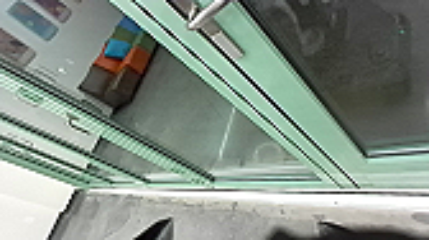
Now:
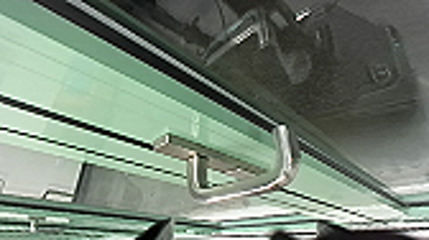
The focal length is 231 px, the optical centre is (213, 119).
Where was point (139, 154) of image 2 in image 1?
[168, 16]
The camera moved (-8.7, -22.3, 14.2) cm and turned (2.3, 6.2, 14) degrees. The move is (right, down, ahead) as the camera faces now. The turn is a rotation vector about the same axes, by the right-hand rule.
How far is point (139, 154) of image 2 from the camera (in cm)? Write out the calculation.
Same point in image 1: (168, 16)
Lens distortion: small
With the camera's turn undone = (168, 16) rotated by (-2.3, -6.2, -14) degrees = (119, 41)
Disparity in y = 41 - 154 = -113 px
Pixels from centre = 41 - 119 = -78 px
Depth = (focal length × move down - pixels from centre × move ahead) / disparity = (231 × (-22.3) - (-78) × 14.2) / (-113) = (-5151.3 - (-1107.6)) / (-113) = -4043.7 / (-113) = 35.8 cm
